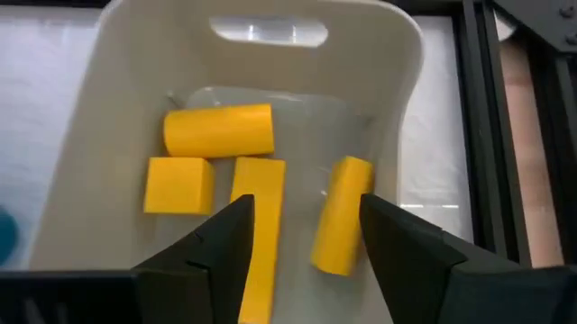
Query: What distance is the spot at pixel [261, 194] from the camera at? Give it in inches. Round it.
Result: 7 inches
Query: What distance is the spot at pixel [264, 63] from the camera at? Give it in inches. Round it.
Result: 7 inches
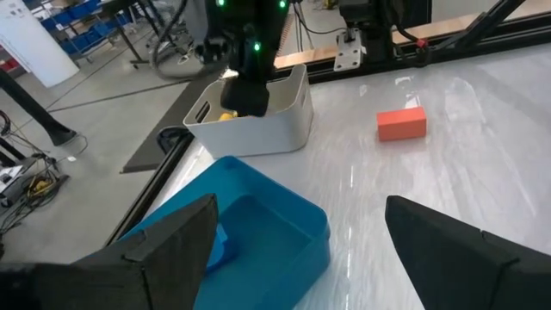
Query: What distance is the spot at pixel [32, 177] from the camera at? Give it in inches. Round it.
Result: 106 inches
Query: What distance is the spot at pixel [523, 276] from the camera at? Give it in inches. Round it.
Result: 2 inches
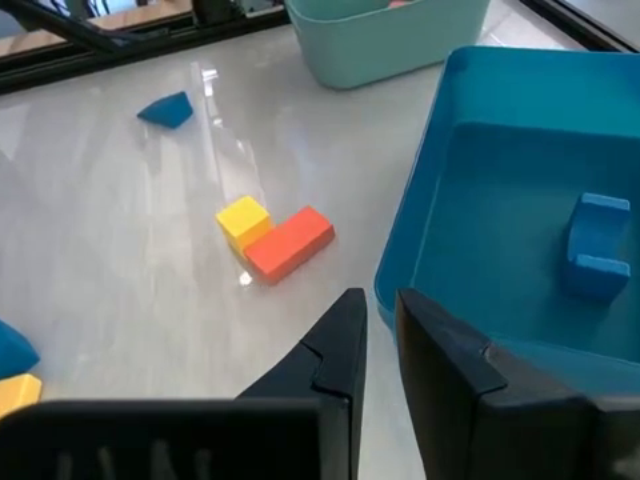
Query: What distance is the spot at pixel [83, 87] from the camera at? Give it in inches. Round it.
Result: 21 inches
Query: What distance is the spot at pixel [566, 98] from the camera at? Give it in inches. Round it.
Result: 13 inches
